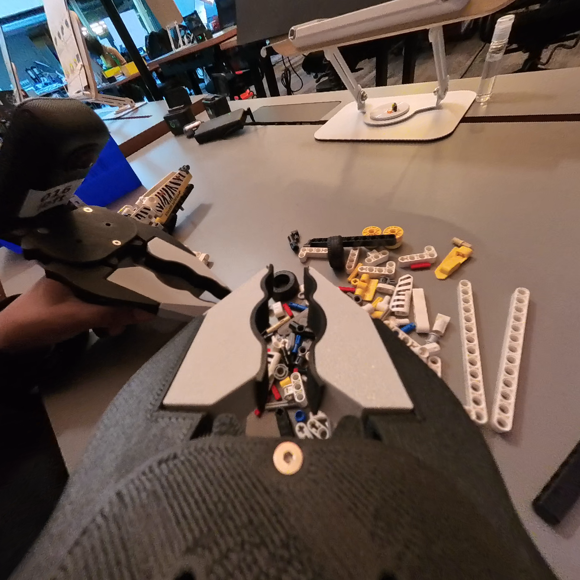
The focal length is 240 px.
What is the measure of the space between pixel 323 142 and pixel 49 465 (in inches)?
20.87

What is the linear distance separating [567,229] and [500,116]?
238mm

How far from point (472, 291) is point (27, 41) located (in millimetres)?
7338

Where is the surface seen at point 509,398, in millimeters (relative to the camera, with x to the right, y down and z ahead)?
(127, 63, 141)

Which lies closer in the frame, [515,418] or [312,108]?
[515,418]

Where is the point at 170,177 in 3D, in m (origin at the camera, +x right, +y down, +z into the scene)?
(-0.181, -0.171, 0.369)

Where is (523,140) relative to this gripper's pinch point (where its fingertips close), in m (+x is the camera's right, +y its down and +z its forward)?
(0.278, -0.163, 0.137)

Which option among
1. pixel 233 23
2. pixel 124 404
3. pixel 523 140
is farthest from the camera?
pixel 233 23

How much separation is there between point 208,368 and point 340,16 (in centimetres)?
41.4

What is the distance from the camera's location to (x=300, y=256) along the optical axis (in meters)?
0.257

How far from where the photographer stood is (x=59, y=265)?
6.59 inches

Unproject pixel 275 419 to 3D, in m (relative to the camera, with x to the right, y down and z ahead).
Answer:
(-0.010, 0.091, 0.172)

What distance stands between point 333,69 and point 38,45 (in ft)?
19.678

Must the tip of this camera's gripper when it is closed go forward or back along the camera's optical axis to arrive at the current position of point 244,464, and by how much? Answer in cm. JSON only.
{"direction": "back", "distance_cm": 10.4}

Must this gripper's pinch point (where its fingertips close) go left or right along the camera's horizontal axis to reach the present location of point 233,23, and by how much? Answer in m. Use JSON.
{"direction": "left", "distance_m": 0.583}

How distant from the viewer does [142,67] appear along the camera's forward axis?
4.285 ft

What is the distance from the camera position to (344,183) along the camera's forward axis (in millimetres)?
333

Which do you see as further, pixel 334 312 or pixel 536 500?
pixel 536 500

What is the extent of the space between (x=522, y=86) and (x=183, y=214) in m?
0.560

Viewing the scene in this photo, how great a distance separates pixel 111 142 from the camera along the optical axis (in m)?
0.459

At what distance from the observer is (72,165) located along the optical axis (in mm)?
153

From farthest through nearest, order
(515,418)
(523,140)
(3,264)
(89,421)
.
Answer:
1. (3,264)
2. (523,140)
3. (89,421)
4. (515,418)

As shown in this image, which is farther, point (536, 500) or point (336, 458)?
point (536, 500)

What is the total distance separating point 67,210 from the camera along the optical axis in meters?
0.191

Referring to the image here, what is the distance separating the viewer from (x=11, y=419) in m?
0.225

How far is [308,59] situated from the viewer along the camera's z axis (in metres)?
1.798

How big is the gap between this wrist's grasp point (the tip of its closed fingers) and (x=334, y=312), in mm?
63
